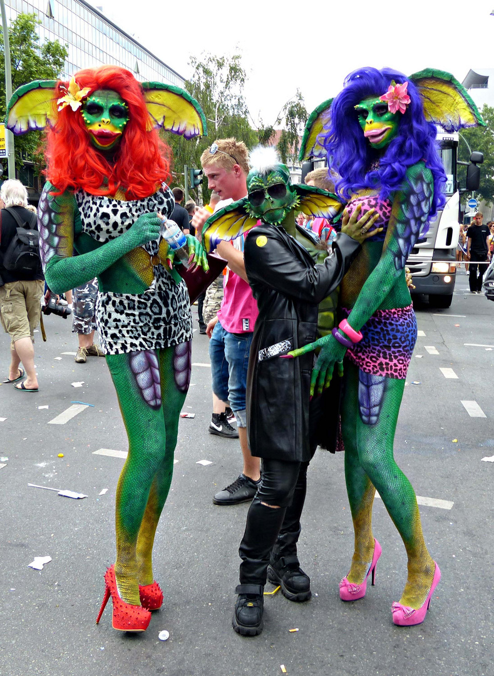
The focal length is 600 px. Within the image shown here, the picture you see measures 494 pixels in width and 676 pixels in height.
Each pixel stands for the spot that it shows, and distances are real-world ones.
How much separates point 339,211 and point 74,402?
155 inches

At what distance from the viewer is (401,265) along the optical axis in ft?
7.57

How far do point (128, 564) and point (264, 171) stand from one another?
1.65 m

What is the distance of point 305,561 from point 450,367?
488 cm

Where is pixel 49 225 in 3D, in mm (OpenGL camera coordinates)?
(-759, 433, -2299)

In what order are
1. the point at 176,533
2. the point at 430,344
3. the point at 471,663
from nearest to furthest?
the point at 471,663, the point at 176,533, the point at 430,344

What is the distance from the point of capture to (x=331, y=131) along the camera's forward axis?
8.52 ft

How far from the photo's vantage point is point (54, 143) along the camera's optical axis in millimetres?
2381

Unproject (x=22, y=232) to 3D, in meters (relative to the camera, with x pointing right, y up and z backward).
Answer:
(-2.23, 1.05, -5.93)

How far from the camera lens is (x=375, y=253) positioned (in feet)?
7.86

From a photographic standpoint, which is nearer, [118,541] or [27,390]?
[118,541]

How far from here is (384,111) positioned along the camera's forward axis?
2365 millimetres

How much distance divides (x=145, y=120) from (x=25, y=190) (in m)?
4.55

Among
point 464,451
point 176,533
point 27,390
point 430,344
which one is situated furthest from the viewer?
point 430,344

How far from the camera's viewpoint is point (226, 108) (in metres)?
33.8

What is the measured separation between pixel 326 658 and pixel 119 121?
224cm

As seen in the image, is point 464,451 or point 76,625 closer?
point 76,625

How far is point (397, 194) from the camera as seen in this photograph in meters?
2.30

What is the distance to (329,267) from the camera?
224cm

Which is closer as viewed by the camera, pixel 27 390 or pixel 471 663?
pixel 471 663

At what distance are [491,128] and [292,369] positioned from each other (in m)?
61.3

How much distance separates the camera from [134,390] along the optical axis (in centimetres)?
239

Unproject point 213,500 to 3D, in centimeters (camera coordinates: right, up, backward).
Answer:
(-21, -101, -370)
